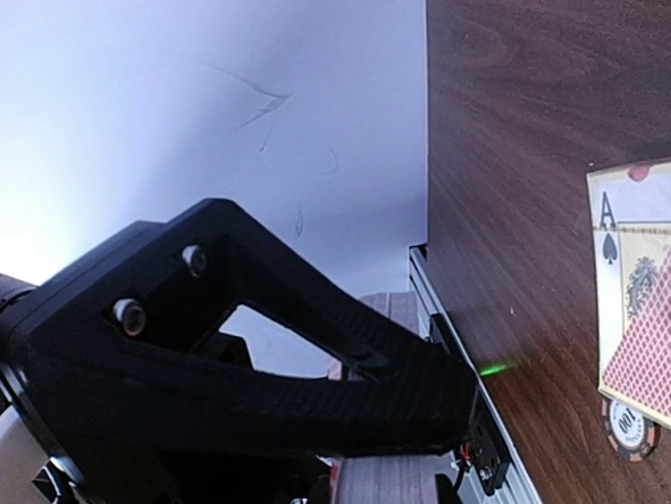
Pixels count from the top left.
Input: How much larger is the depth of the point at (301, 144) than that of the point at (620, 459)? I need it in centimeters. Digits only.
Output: 31.1
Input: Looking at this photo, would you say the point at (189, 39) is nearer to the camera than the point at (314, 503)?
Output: Nope.
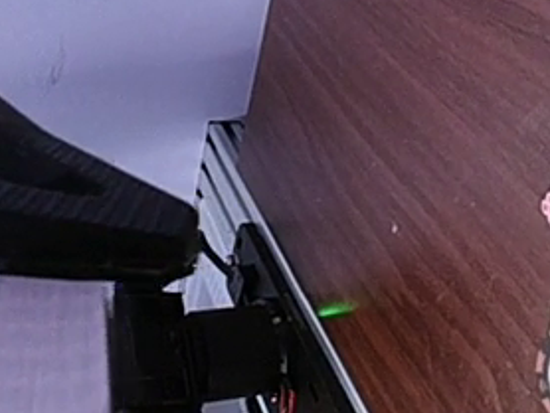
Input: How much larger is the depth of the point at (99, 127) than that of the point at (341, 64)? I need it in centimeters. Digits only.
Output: 17.9
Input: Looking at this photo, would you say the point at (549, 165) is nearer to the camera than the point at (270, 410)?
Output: Yep.
